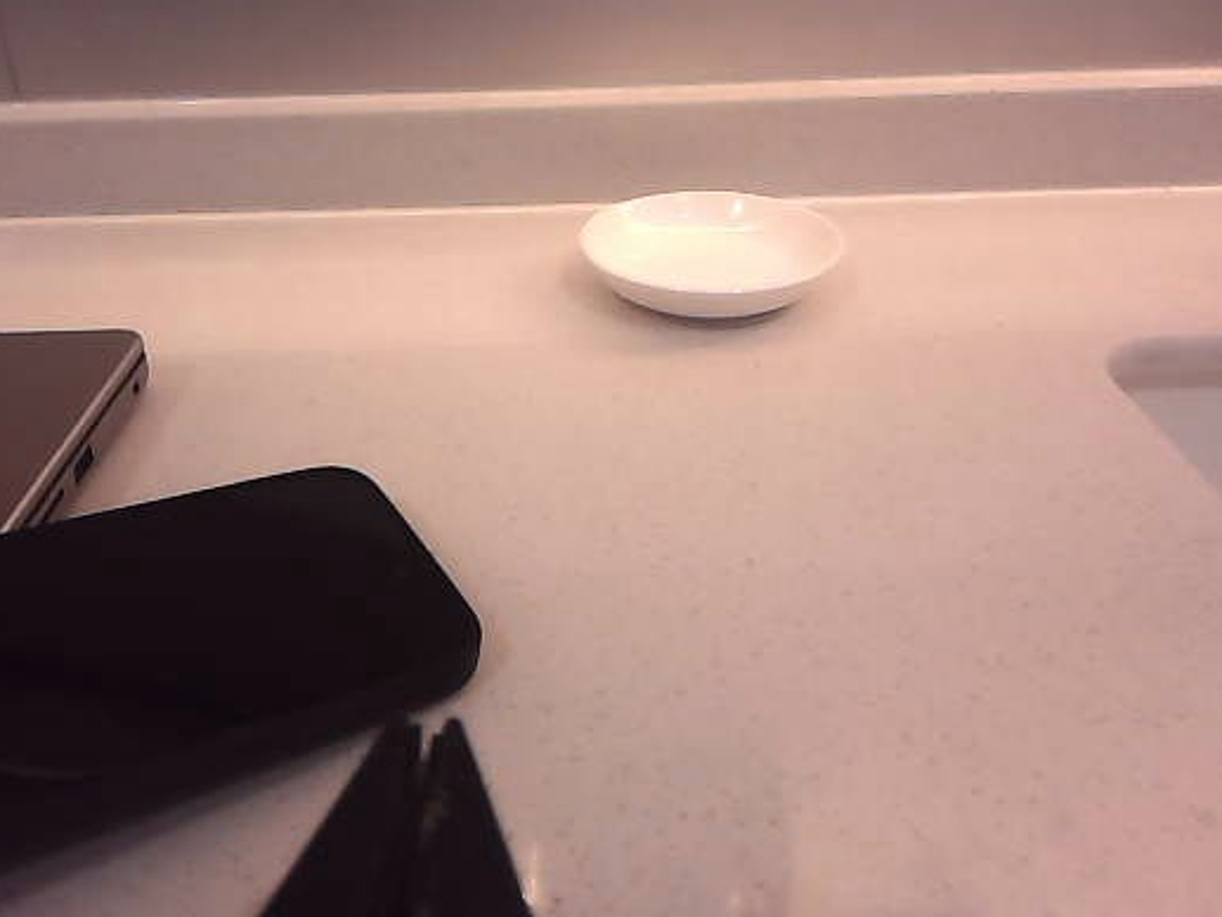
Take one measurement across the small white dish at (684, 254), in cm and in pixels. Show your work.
Real span ≈ 9.7 cm
Opposite edges: (587, 255), (840, 255)
Apparent span = 840 - 587 = 253 px
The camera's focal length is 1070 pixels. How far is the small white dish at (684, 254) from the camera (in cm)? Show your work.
Distance from the camera = focal length * real span / apparent span = 1070 * 9.7 / 253 = 41.0 cm
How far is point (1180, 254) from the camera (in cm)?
45.1
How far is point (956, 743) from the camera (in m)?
0.228
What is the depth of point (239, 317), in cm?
42.0
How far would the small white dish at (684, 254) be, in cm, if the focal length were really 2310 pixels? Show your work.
Distance from the camera = focal length * real span / apparent span = 2310 * 9.7 / 253 = 88.6 cm
